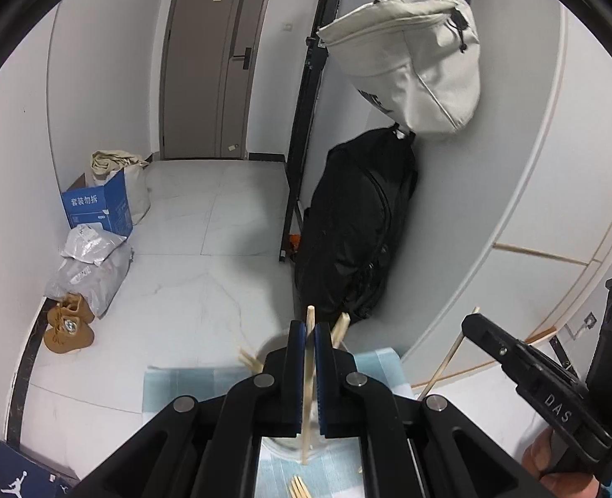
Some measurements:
Distance from camera to the closed door @ (208,71): does it exceed 3.3 m? True or false? False.
Looking at this photo, is the beige bag @ (416,63) farther from the camera than the pale blue checked cloth @ (183,384)? True or false? False.
What's the z-distance of the black bag @ (354,229) from the camera? [m] 0.447
Say the depth of the spot at (419,98). [m] 0.287
